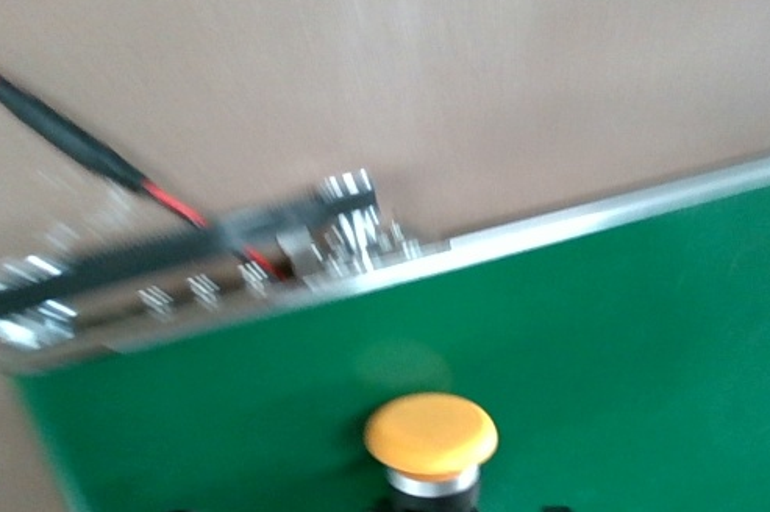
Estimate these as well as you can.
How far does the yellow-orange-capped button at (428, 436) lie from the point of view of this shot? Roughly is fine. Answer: That's 19 centimeters.
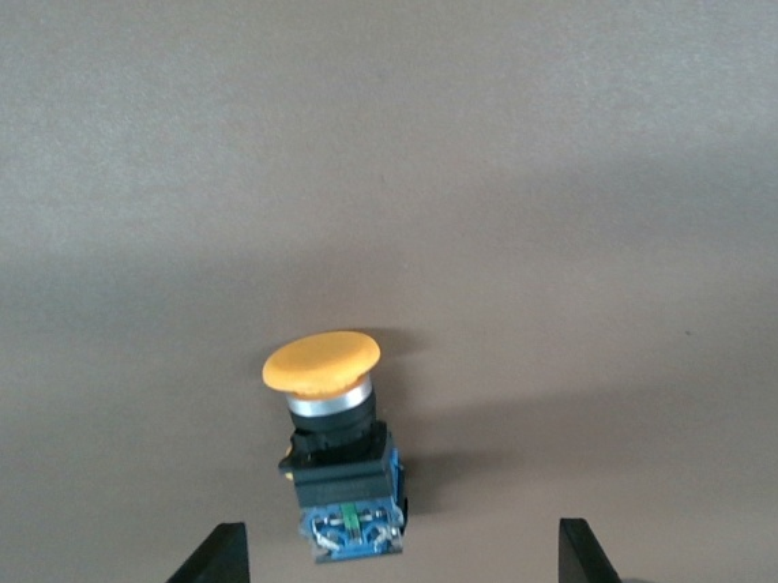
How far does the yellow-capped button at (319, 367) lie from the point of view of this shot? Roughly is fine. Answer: That's 17 centimeters.
